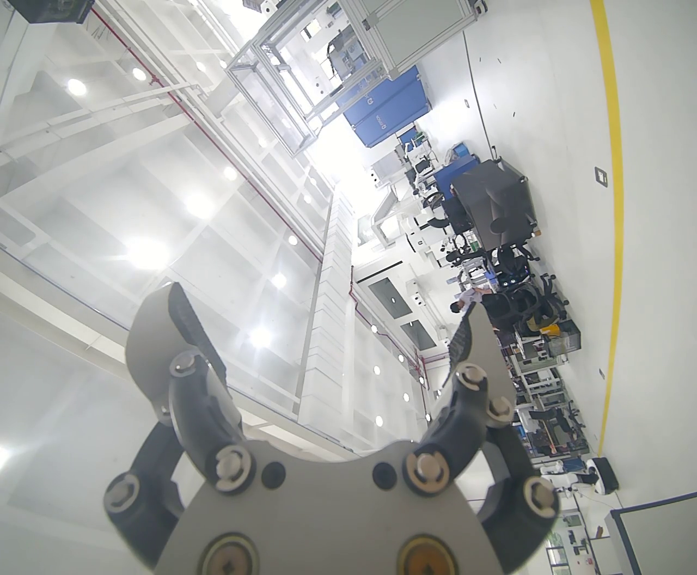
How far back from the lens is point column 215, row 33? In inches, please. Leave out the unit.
233.4
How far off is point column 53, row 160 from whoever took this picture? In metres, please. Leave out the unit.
2.501
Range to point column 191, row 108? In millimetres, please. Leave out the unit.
4773
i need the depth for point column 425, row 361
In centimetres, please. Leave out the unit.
830.8
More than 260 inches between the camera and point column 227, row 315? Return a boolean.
False
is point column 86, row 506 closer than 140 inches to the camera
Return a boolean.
True
